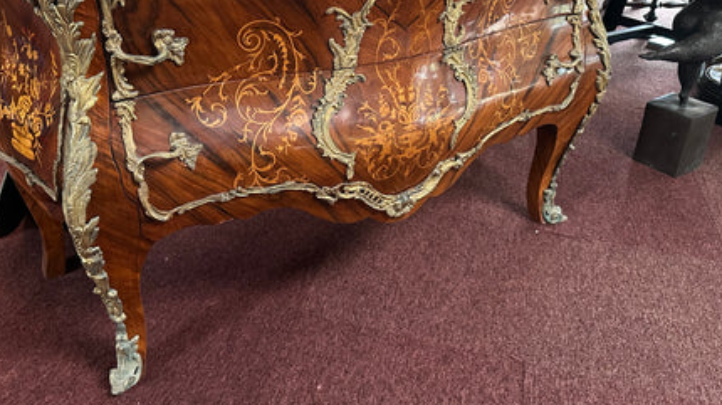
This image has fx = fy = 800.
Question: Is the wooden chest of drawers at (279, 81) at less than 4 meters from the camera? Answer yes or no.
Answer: yes

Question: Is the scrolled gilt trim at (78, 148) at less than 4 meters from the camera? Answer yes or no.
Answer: yes

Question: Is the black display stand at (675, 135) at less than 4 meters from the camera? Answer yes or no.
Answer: yes

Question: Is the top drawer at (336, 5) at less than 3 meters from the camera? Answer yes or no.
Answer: yes

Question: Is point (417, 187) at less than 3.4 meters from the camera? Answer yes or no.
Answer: yes

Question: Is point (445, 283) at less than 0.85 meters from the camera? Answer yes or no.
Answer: no

